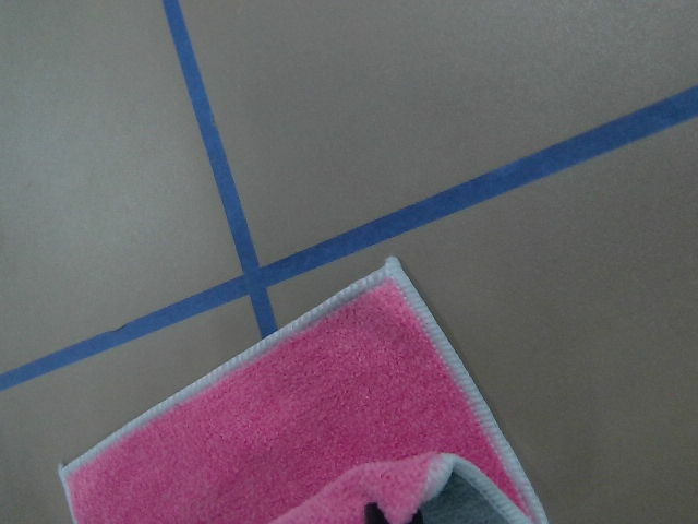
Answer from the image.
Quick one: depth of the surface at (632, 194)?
Somewhere near 0.183 m.
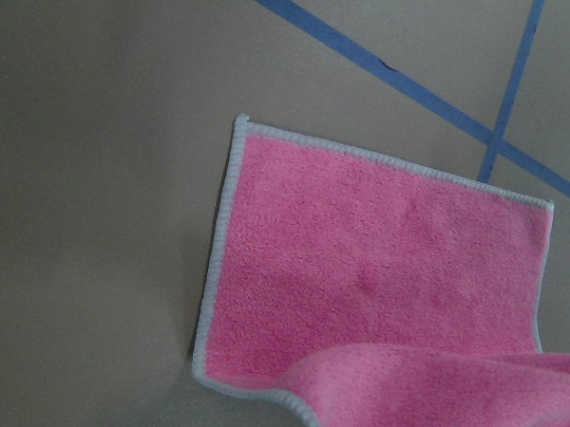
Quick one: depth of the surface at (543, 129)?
Somewhere near 0.311 m.
